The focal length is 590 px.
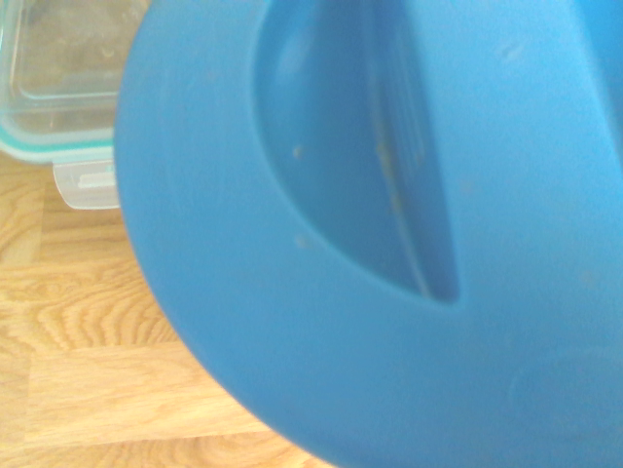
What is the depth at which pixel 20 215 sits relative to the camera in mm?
350

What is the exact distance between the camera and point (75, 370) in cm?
32.2

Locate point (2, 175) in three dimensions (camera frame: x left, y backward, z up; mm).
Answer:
(186, -358, 32)

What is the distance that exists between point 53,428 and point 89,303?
0.220 ft

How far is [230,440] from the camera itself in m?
0.312

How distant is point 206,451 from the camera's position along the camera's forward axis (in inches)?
12.21

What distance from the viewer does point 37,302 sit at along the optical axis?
1.095 feet

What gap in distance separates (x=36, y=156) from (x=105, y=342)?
106 mm

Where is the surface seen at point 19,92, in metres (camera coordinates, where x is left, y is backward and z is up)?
(0.154, -0.314, 0.072)

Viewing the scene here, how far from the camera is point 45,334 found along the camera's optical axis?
12.91 inches

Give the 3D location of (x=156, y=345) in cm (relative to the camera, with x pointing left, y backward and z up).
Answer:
(8.6, -32.7, -6.5)

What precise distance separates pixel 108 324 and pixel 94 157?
95 mm

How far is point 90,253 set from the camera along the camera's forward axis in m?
0.344

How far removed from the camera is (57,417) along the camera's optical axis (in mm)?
314

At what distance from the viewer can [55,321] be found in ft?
1.085

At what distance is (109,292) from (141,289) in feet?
0.058

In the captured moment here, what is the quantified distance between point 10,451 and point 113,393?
58mm

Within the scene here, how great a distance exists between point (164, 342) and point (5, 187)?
137 mm
